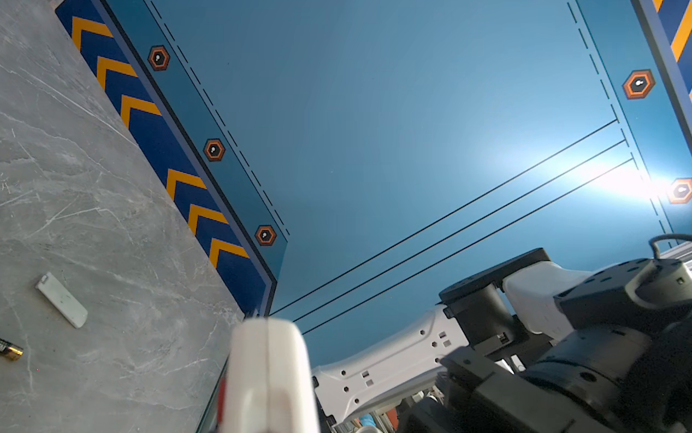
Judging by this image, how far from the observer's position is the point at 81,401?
294mm

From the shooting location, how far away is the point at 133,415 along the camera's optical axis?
0.343 meters

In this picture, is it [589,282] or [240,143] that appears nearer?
[589,282]

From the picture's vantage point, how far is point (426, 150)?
746 millimetres

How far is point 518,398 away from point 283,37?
681 mm

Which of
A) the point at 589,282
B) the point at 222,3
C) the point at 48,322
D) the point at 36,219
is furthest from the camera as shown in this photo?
the point at 222,3

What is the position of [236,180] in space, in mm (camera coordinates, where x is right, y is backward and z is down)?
(-229, -737, -71)

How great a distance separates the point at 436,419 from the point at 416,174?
623 mm

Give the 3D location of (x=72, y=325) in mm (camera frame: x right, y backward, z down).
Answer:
(-280, -322, 105)

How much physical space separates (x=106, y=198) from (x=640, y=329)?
55.8 cm

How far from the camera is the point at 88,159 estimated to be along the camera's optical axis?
0.475 metres

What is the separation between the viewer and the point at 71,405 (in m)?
0.282

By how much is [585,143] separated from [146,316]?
777mm

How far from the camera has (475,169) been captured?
0.758m

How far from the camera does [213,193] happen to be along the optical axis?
739 millimetres

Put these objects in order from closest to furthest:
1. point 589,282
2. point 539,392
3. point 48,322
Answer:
point 539,392 → point 589,282 → point 48,322

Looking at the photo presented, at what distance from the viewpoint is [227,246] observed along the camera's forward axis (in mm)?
763

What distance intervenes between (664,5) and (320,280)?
69.2cm

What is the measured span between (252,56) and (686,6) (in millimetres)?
689

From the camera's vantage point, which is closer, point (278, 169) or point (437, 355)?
point (437, 355)

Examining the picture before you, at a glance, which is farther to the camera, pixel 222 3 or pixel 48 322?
pixel 222 3

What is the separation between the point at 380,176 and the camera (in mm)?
752

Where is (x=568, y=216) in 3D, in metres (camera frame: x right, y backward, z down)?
(0.391, -0.787, 0.005)
